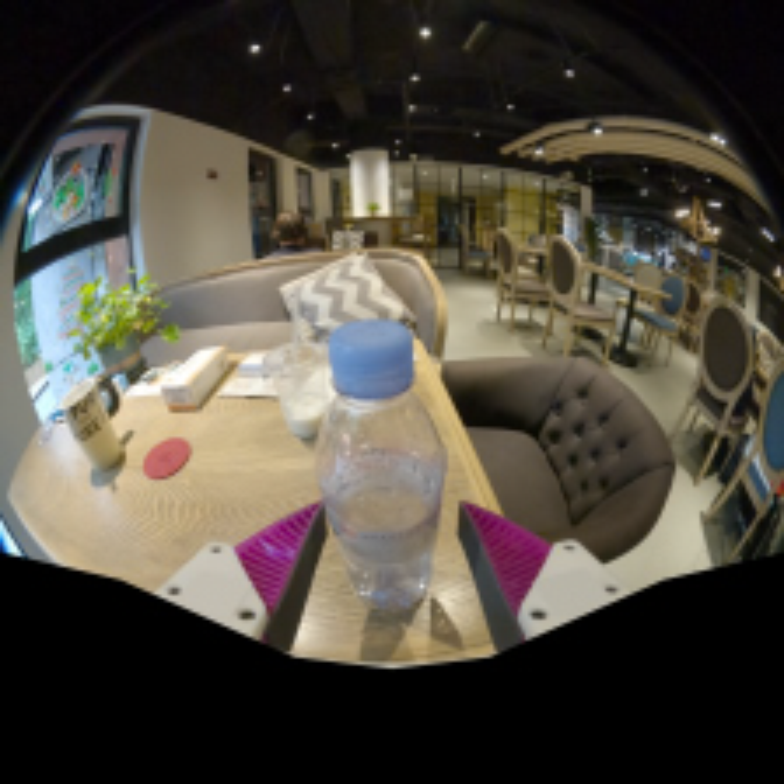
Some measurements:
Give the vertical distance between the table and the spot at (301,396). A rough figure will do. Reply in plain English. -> It's 7 cm up.
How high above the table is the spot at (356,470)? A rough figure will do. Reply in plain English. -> Its height is 18 cm.
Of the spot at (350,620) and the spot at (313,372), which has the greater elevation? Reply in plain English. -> The spot at (313,372) is higher.
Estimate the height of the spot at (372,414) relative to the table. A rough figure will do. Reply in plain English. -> It's 20 cm up.
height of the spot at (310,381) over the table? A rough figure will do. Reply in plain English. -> It's 9 cm up.
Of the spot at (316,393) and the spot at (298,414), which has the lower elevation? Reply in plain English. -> It's the spot at (298,414).
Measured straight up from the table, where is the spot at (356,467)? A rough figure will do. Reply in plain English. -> Its height is 18 cm.
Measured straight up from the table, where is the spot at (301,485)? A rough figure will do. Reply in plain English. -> Its height is 0 cm.
